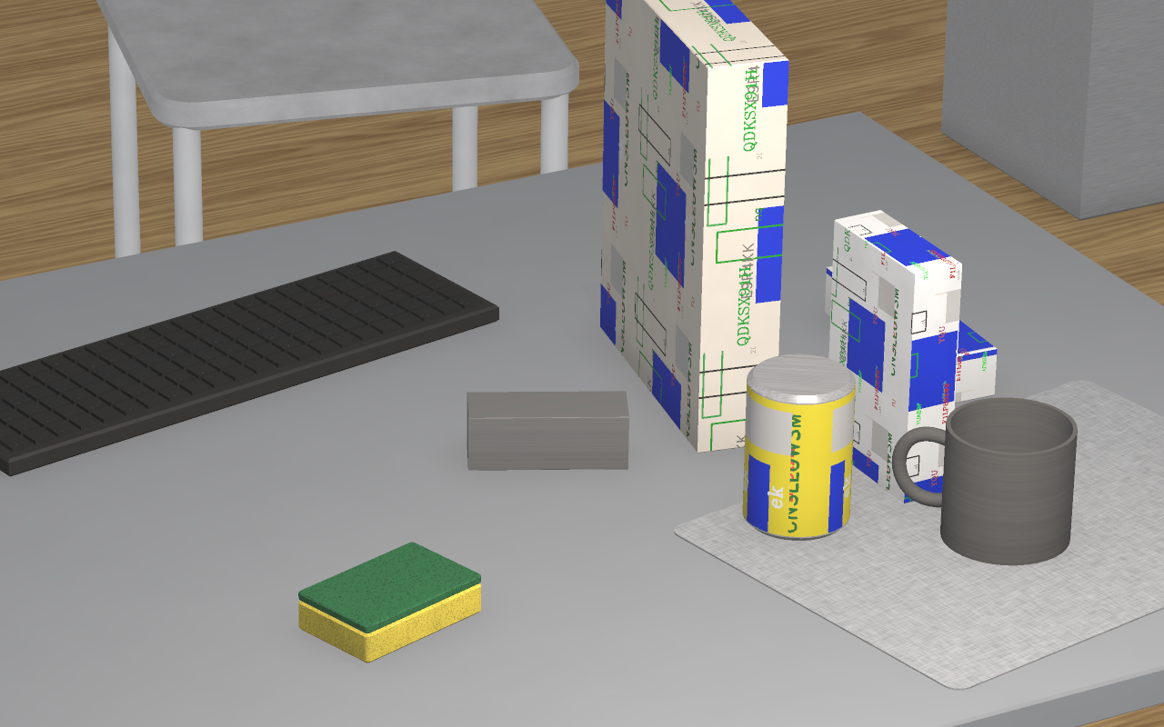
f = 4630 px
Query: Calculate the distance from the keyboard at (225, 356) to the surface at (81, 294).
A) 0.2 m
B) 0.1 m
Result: A) 0.2 m
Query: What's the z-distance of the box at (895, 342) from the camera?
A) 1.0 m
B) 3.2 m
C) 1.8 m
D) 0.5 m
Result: B) 3.2 m
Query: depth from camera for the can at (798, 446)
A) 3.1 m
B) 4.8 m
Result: A) 3.1 m
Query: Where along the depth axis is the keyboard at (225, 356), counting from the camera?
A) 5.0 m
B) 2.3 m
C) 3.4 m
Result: C) 3.4 m
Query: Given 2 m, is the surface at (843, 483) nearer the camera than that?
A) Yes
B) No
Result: B) No
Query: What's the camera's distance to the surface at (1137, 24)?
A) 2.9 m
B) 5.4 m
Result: B) 5.4 m
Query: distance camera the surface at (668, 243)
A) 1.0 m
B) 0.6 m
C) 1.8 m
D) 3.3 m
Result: D) 3.3 m
